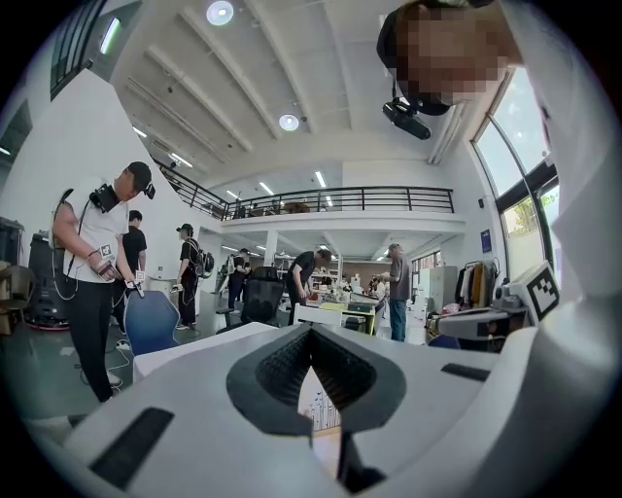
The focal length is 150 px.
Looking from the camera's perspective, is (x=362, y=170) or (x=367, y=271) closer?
(x=362, y=170)

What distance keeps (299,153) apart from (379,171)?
2817 mm

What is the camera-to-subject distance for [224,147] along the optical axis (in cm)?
496.0

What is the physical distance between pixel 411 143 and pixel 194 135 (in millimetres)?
7812

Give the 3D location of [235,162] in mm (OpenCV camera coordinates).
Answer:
(-3277, -4012, 5571)

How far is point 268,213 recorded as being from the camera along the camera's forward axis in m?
4.95

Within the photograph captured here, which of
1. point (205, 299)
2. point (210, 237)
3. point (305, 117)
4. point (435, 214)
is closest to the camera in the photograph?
point (435, 214)

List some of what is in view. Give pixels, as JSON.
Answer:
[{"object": "card", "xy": [319, 406]}]

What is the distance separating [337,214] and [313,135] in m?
3.45

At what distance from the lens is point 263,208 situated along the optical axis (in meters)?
4.95

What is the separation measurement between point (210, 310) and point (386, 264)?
6889mm

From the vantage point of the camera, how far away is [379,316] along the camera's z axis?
1537mm

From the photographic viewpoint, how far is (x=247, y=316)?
1.52 meters

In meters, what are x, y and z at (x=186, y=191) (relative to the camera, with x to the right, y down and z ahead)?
(-3.905, -1.955, 3.660)

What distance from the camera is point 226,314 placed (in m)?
1.38

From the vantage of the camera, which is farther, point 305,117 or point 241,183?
point 241,183

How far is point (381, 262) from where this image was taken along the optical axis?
6397mm

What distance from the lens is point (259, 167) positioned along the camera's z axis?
203.08 inches
